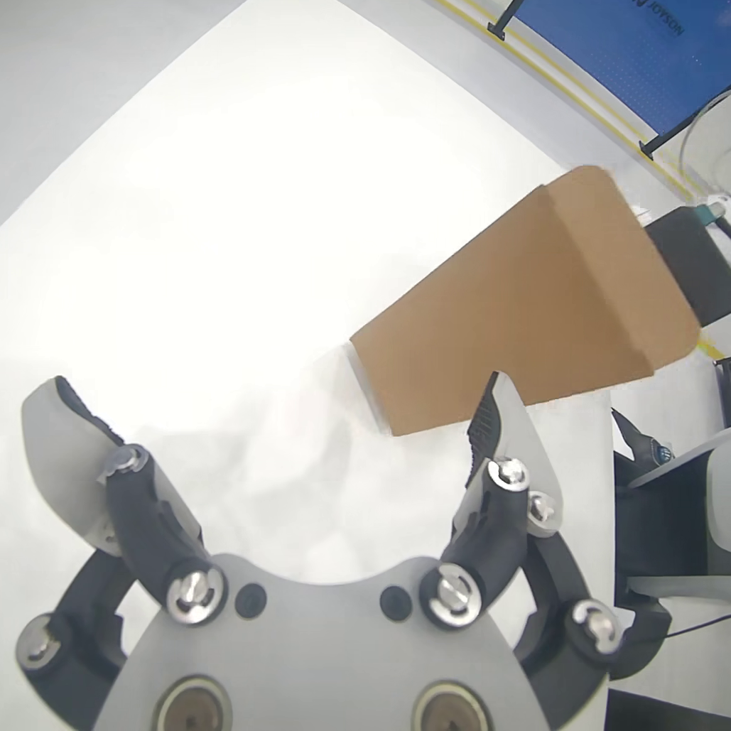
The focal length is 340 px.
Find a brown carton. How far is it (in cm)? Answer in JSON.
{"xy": [563, 297], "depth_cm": 13.1}
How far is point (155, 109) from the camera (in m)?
0.278
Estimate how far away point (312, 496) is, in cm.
23.3
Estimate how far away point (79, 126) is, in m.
0.918
